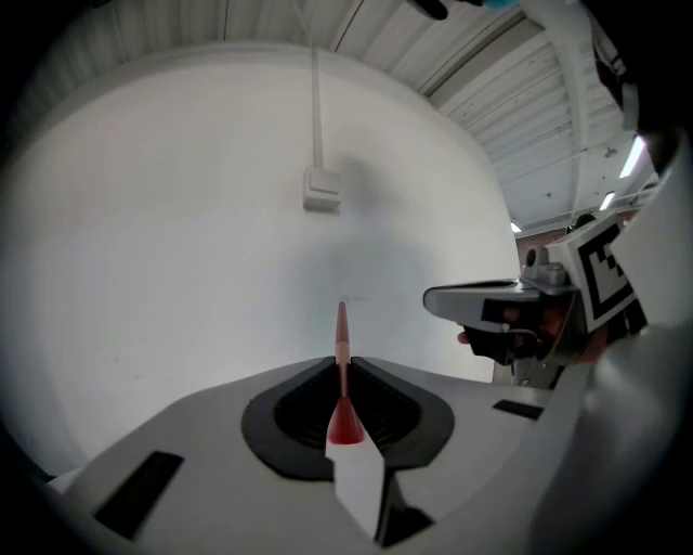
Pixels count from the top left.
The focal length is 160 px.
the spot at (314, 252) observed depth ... 36.0 centimeters
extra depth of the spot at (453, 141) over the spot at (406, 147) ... 24.1 centimeters
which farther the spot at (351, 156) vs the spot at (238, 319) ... the spot at (351, 156)
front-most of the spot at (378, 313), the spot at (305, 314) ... the spot at (305, 314)
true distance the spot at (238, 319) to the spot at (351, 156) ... 52.0 centimeters
